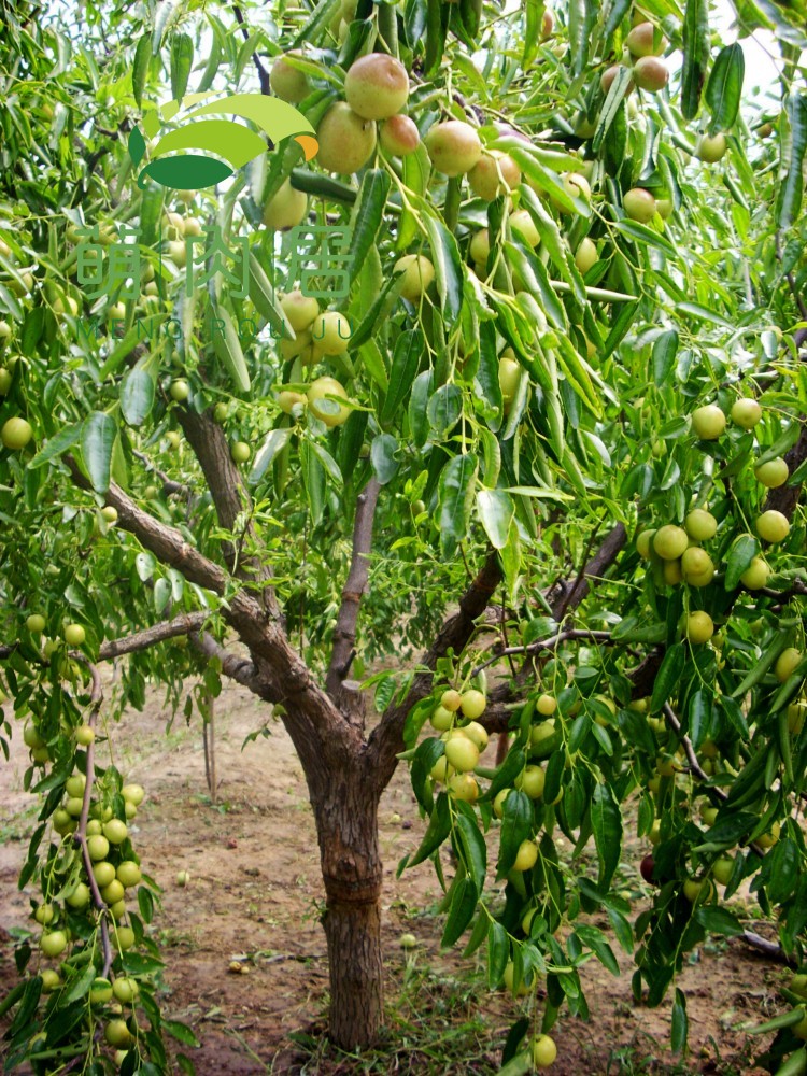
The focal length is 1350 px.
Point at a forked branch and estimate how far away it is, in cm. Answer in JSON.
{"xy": [353, 590], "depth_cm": 239.5}
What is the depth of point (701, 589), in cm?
157.1
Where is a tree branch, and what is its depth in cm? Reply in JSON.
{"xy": [252, 629], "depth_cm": 208.4}
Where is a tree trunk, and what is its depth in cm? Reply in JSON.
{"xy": [351, 904], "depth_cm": 218.7}
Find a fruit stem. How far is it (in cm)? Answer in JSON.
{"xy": [86, 812], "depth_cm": 193.0}
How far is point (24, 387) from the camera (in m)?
1.580
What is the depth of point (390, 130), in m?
1.173
